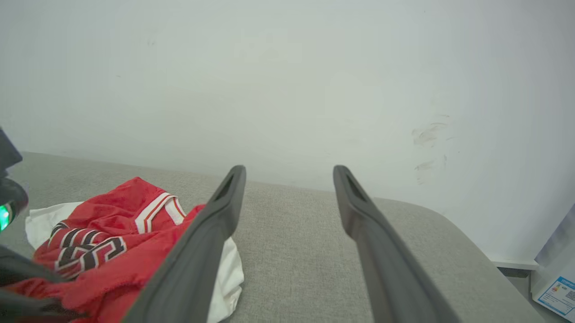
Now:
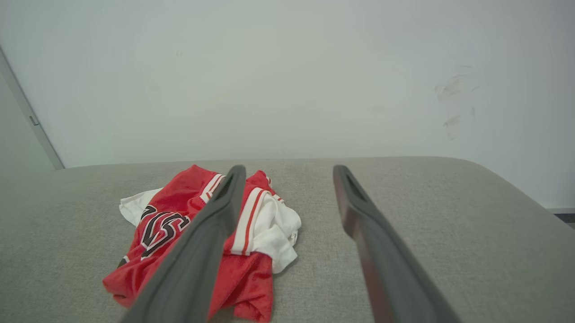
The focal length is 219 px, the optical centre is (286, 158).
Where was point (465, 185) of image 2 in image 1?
[433, 245]
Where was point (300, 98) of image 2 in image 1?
[277, 117]
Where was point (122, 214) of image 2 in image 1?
[26, 232]
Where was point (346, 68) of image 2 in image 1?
[329, 95]
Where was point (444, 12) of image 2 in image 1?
[433, 59]
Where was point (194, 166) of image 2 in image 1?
[137, 178]
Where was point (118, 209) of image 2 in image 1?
[24, 223]
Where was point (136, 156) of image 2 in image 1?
[81, 147]
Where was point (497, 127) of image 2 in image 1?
[464, 178]
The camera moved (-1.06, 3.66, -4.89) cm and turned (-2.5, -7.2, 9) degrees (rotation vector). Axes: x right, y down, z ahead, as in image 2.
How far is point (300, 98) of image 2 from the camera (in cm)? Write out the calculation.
Same point in image 1: (277, 117)
Lens distortion: small
With the camera's turn undone = (277, 117) rotated by (2.5, 7.2, -9) degrees = (297, 107)
Parallax in y = 107 - 98 = 9 px, too small to triangulate
Estimated depth ~ 63.1 cm
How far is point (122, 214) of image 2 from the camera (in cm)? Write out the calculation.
Same point in image 1: (26, 232)
Lens distortion: too large to triangulate
Estimated depth ~ 33.7 cm
